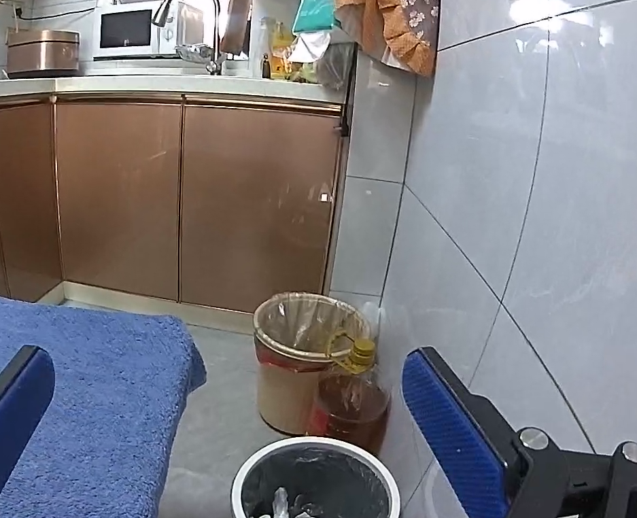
- What's the z-distance of the spot at pixel column 52, row 238 from the camera? (in centimetres)
= 119.6
- Which one is less deep in the scene, the spot at pixel column 483, row 294 or the spot at pixel column 474, row 424?
= spot at pixel column 474, row 424
- Between the spot at pixel column 284, row 218 and the spot at pixel column 199, row 481, which is further from where the shot was taken?
= spot at pixel column 284, row 218
- I want to know how far the spot at pixel column 322, row 110 is from the camera. (in centimetres)
= 109.1
- What's the camera depth reading for the spot at pixel column 425, row 214? (in centimetres)
= 78.9
- How far is it from the spot at pixel column 425, row 214 over to the spot at pixel column 483, row 294? (in centimetres)
= 32.8
